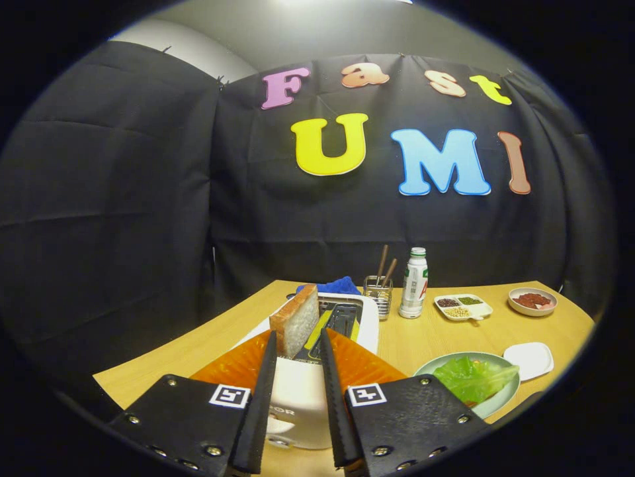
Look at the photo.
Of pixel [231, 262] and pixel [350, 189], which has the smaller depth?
Pixel [350, 189]

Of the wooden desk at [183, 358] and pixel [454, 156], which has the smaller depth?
The wooden desk at [183, 358]

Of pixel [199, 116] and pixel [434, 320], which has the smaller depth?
Pixel [434, 320]

